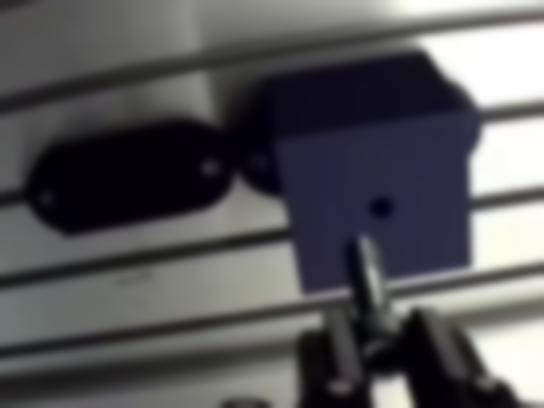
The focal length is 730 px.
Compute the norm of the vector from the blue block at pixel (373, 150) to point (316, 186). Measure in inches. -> 1.0
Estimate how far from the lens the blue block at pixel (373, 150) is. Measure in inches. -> 10.8
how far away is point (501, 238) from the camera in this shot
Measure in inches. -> 15.0
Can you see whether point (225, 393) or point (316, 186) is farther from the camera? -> point (225, 393)
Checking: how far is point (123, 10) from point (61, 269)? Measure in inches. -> 6.0
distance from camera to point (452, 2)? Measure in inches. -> 12.4
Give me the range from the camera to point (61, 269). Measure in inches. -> 15.2
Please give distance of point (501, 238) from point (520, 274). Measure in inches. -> 1.3
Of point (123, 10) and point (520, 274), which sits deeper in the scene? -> point (520, 274)
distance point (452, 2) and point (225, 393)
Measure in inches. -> 9.9
